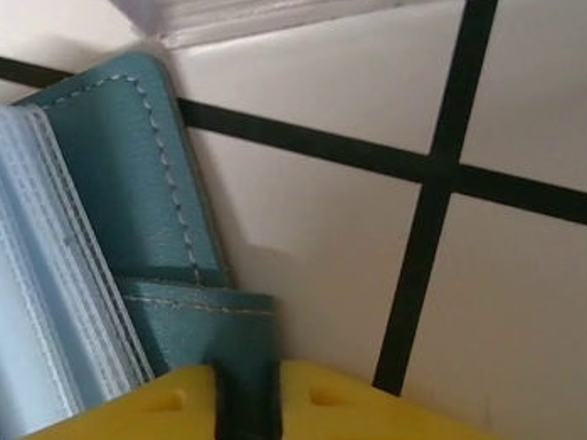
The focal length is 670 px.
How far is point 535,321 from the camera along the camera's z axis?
8.8cm

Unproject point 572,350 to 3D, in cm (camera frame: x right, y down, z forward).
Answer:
(3.4, 1.6, 8.7)

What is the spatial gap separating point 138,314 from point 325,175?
0.113ft

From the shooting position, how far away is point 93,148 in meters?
0.098

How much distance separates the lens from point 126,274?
0.100 metres

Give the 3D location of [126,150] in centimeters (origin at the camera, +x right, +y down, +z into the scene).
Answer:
(-2.5, -1.0, 9.7)

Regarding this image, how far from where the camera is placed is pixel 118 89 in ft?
0.314

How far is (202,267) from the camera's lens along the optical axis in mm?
96

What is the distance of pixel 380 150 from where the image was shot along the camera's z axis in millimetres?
90

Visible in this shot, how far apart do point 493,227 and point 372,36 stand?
29 mm

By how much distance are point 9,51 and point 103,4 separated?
0.066 ft

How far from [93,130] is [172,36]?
0.019 meters

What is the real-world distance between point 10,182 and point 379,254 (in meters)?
0.052

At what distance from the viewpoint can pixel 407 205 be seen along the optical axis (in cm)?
9.0

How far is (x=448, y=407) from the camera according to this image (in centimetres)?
9.3

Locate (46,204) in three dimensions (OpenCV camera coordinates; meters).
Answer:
(-0.035, -0.002, 0.091)

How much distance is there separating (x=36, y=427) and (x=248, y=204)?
4.5 cm

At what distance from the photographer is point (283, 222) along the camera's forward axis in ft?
0.315
